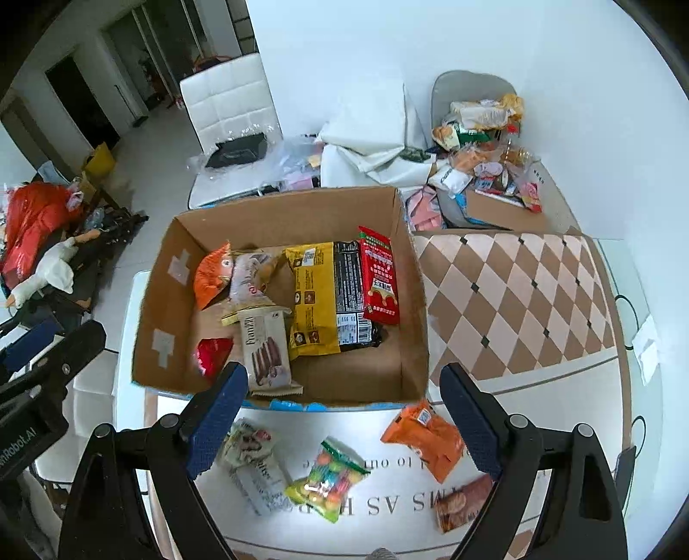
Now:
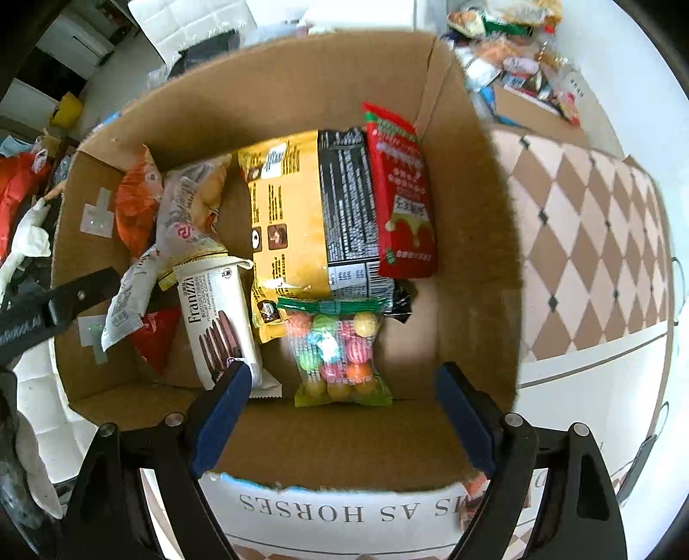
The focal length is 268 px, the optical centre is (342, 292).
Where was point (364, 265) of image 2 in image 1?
[355, 314]
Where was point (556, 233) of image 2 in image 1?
[485, 297]
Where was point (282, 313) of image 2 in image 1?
[307, 340]
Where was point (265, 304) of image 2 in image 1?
[298, 334]
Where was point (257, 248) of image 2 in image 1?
[298, 302]
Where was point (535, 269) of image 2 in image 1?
[469, 321]
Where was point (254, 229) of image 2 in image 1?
[297, 292]
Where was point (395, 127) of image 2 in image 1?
[376, 241]
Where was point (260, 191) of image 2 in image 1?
[301, 273]
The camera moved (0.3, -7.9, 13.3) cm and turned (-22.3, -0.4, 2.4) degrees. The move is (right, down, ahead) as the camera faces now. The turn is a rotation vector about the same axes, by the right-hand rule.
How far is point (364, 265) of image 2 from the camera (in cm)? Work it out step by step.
In image 1: (355, 314)
Lens distortion: small
Without the rotation = (355, 314) rotated by (22.3, 0.4, -2.4) degrees = (356, 206)
Disparity in y = 206 - 265 = -59 px
Pixels from centre = 206 - 292 = -86 px
Depth = (focal length * move down - pixels from centre * move ahead) / disparity = (268 * (-7.9) - (-86) * 13.3) / (-59) = (-2117.2 - (-1143.8)) / (-59) = -973.4 / (-59) = 16.5 cm
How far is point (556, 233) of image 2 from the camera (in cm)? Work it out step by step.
In image 1: (485, 297)
Lens distortion: too large to triangulate
Estimated depth ~ 19.1 cm
